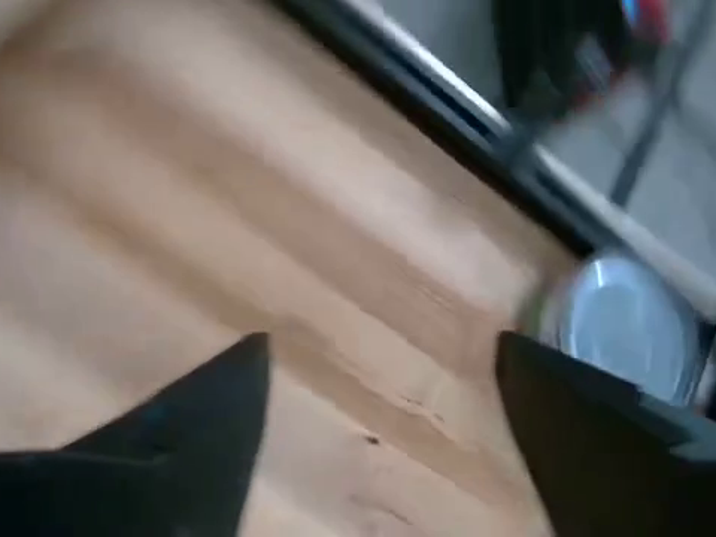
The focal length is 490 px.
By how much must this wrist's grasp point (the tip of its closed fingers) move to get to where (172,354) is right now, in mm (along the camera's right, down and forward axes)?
(-85, 17, 91)

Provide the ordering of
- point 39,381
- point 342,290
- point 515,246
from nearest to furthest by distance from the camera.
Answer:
point 39,381 < point 342,290 < point 515,246

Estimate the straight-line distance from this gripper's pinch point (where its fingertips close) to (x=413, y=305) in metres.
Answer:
0.138

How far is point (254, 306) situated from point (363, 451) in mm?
84

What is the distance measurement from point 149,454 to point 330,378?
17.0cm

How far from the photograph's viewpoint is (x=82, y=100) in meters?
0.199

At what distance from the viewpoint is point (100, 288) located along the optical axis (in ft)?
0.636

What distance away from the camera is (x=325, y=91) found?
24.6cm

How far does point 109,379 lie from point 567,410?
176 mm

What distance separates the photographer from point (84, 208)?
196 millimetres

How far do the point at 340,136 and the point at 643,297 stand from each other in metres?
0.185

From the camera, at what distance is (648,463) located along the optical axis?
0.203 feet

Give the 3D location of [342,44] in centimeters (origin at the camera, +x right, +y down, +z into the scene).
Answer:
(-0.8, -11.6, 25.0)

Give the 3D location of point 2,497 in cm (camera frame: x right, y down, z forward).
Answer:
(-2.6, 1.7, 3.5)

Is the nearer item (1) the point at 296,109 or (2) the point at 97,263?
(2) the point at 97,263

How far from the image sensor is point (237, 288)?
215 mm

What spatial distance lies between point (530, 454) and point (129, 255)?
173mm

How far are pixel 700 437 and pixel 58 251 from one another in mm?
210

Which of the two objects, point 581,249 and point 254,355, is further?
point 581,249

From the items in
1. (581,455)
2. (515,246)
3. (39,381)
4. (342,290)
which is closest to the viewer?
(581,455)

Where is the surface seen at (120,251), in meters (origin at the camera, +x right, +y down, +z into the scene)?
(-0.100, -0.007, 0.199)

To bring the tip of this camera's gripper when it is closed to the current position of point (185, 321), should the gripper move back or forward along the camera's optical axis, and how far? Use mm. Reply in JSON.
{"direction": "forward", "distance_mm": 95}

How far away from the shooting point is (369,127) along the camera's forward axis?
25.1 cm

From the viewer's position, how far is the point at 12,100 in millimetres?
189

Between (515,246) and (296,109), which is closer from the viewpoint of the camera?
(296,109)

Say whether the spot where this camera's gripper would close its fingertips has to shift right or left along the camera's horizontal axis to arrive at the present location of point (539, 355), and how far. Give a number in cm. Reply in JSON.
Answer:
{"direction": "right", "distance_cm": 2.6}

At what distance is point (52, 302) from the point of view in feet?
0.612
